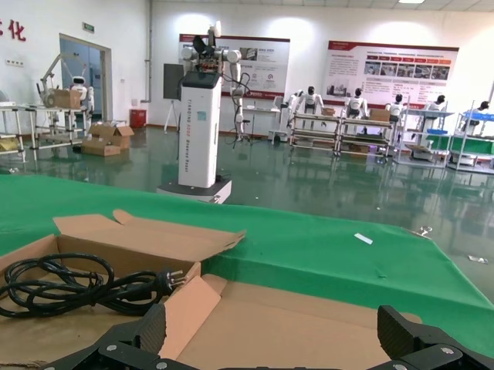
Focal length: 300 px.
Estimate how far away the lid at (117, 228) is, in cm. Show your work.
Physical size: about 31.8 cm
Edge pixels: (55, 218), (227, 248)
Apparent size = sqrt((227 - 55)^2 + (248 - 218)^2) = 175 px
Distance = focal length * physical size / apparent size = 300 * 31.8 / 175 = 54.5 cm
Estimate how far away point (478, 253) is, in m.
2.43
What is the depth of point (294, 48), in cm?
616.1
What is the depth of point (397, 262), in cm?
57.2
